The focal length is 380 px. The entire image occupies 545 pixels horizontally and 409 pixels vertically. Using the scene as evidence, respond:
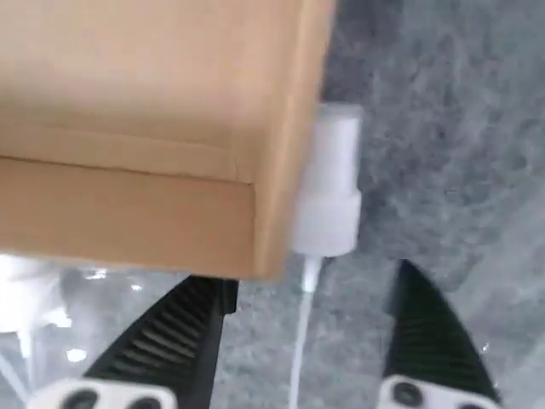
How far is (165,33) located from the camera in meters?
0.107

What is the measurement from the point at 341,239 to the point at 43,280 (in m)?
0.103

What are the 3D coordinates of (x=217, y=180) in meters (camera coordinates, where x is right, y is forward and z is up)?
(-0.020, 0.123, 0.008)

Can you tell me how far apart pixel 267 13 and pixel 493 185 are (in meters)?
0.084

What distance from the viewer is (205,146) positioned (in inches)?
4.68

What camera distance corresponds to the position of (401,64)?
0.106 m

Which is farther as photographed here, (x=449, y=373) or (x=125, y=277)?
(x=125, y=277)

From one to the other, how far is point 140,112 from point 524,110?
112 mm

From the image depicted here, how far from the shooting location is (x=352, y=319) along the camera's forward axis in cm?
14.0

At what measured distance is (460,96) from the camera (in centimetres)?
10.9

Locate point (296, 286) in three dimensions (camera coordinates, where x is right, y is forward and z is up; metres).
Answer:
(0.006, 0.135, -0.029)

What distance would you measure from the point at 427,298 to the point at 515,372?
75 mm

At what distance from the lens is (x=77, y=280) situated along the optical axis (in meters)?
0.136

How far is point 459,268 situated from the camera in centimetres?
13.0

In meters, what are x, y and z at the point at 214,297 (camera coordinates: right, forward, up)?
(-0.018, 0.108, -0.026)

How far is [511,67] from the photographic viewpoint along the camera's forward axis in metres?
0.106

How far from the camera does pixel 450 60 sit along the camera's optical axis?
105 mm

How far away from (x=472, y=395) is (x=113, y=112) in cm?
11.7

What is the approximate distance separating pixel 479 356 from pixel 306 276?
5.9cm
